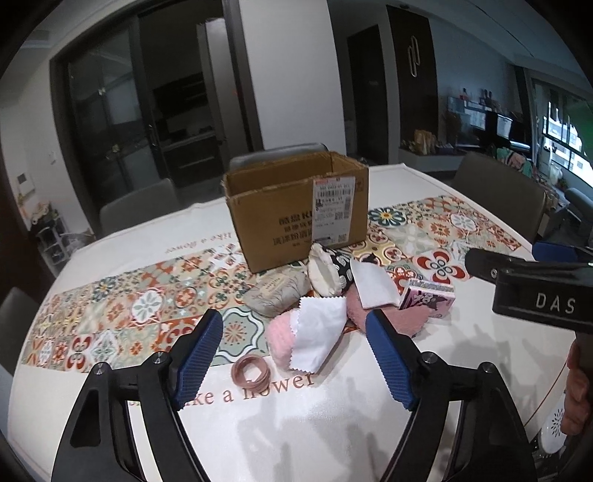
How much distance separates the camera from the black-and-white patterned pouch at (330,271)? 31.0 cm
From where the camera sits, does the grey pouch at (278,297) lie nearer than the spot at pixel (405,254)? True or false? true
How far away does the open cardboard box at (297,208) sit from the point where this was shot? 34.9 cm
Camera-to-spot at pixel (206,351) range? 9.0 cm
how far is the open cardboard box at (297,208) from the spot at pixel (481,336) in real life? 34.7 cm
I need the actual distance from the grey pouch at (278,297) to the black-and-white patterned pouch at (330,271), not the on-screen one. 8.1 cm
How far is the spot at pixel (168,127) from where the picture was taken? 280.7 cm
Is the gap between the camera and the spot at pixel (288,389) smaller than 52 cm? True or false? true
